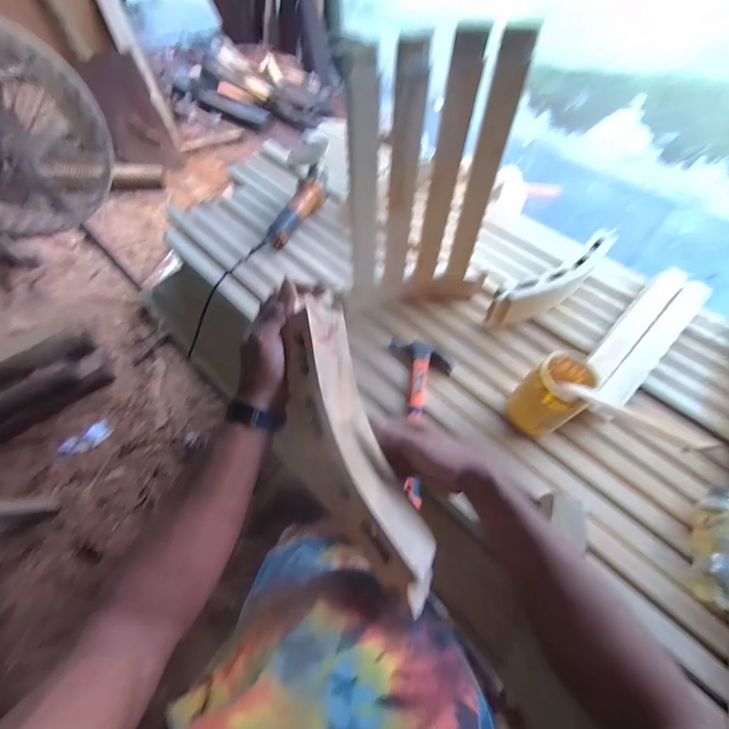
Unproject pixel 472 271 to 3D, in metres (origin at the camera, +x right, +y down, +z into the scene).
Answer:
(0.229, -0.198, 0.716)

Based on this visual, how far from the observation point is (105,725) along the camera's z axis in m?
0.224

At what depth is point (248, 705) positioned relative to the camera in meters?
0.218

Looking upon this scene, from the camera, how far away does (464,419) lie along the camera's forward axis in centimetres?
61.9

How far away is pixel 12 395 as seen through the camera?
4.805ft

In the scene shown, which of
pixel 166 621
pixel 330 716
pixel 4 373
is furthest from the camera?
pixel 4 373

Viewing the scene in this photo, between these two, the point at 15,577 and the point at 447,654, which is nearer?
the point at 447,654

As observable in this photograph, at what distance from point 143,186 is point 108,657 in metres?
2.788

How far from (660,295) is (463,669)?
0.788m

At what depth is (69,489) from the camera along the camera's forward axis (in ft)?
4.628

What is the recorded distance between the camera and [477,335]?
711 mm

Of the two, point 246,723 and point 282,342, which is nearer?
point 246,723

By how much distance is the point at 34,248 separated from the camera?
79.23 inches

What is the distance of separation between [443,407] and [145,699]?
514 millimetres

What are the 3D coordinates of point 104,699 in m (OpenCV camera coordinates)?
(-0.183, 0.235, 0.237)

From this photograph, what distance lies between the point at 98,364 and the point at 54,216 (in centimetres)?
71.9

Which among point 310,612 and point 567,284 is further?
point 567,284

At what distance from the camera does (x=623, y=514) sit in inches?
21.40

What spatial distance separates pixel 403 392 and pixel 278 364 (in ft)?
1.063

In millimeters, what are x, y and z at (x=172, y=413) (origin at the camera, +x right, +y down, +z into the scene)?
(-914, 231, 1601)

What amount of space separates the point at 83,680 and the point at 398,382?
1.692ft

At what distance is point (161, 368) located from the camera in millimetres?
1725

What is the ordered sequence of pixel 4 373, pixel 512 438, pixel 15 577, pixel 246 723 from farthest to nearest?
pixel 4 373
pixel 15 577
pixel 512 438
pixel 246 723
